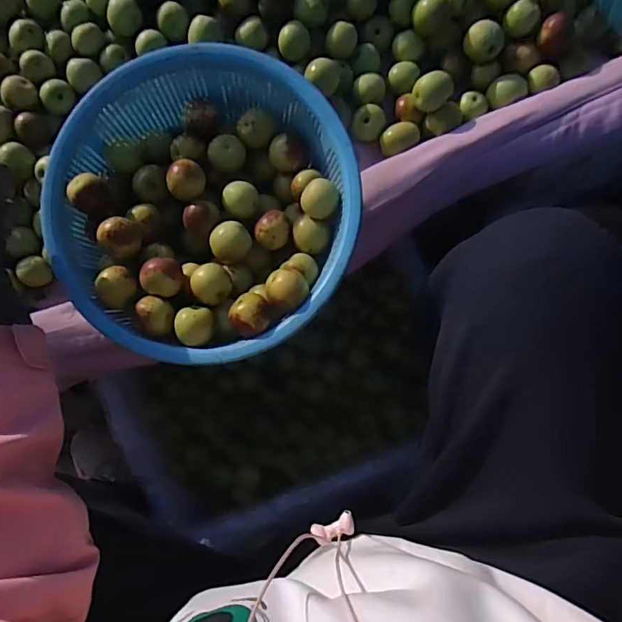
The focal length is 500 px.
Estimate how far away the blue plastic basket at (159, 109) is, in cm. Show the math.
Endpoints: (39, 210), (361, 210)
Actual span ≈ 28.4 cm
Apparent span = 361 - 39 = 322 px
Distance = focal length · actual span / apparent span = 500 · 28.4 / 322 = 44.1 cm
